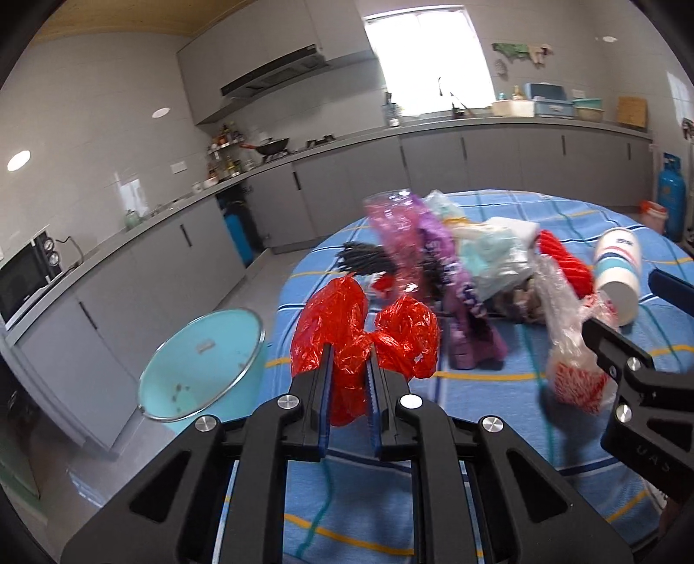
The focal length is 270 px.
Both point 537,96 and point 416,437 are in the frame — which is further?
point 537,96

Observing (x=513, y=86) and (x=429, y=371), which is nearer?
(x=429, y=371)

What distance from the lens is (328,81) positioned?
187.9cm

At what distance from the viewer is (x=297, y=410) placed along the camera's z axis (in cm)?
7.2

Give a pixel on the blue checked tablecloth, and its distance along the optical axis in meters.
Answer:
(391, 499), 0.132 meters

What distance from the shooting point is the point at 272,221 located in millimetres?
2142

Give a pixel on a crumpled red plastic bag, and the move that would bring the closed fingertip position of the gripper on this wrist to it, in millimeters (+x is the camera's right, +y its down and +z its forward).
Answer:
[360, 334], offset (6, -13, -14)

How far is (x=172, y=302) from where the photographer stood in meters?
1.249

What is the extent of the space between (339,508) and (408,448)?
0.437ft

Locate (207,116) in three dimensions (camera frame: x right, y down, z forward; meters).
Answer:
(-1.309, -1.581, 1.882)

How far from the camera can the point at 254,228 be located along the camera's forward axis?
2.208 meters

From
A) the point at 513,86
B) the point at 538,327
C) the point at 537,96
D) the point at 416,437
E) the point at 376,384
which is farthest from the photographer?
the point at 513,86

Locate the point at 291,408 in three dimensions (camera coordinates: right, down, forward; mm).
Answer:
(-17, 36, 72)

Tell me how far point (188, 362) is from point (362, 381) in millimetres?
412

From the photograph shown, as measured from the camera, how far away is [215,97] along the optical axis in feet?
5.802

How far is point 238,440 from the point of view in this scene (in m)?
0.062

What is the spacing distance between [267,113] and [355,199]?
1348 mm

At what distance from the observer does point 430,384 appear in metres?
0.176

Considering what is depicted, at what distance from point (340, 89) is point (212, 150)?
1346mm
